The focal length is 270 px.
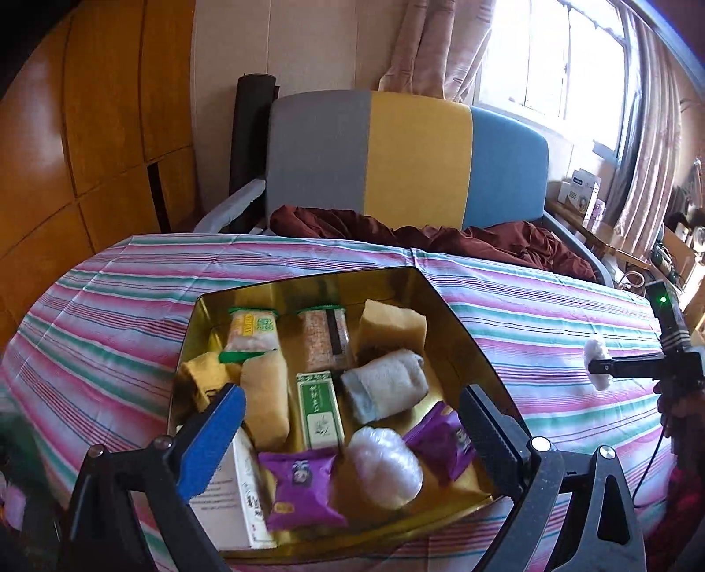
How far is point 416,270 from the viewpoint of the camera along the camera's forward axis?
32.6 cm

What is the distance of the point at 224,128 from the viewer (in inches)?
38.73

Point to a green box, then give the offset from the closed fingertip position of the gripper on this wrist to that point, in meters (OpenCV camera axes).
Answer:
(320, 412), offset (-0.024, 0.047, 0.069)

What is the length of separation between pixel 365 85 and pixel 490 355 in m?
1.15

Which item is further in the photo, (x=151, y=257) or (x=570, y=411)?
(x=151, y=257)

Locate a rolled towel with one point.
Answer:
(384, 390)

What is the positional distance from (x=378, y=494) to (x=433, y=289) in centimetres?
22.0

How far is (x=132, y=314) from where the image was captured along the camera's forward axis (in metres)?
0.32

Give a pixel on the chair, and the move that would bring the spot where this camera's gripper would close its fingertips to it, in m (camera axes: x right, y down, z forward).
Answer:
(406,159), offset (0.191, -0.554, 0.698)

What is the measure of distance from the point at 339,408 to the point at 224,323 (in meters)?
0.18

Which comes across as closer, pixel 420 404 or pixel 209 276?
pixel 420 404

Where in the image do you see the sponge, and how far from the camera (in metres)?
(392,324), 0.249 metres

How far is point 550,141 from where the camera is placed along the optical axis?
90.7 cm

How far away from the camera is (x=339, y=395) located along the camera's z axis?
0.24 m

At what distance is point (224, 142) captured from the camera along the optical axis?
1.03 m

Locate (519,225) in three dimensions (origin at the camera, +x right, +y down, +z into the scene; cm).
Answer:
(45.4, -22.2, 60.5)

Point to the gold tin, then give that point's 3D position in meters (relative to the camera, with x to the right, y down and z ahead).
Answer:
(463, 335), at (0.112, 0.027, 0.253)

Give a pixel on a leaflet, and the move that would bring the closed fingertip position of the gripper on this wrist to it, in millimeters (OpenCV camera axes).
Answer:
(229, 489), offset (-76, 79, -2)

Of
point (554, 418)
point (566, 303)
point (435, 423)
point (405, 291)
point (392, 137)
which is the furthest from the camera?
point (392, 137)

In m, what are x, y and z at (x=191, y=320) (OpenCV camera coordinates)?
(-0.169, 0.013, 0.252)

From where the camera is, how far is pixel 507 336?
32.0 cm

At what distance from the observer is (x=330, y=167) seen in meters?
0.87

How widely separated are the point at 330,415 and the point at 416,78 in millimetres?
1169
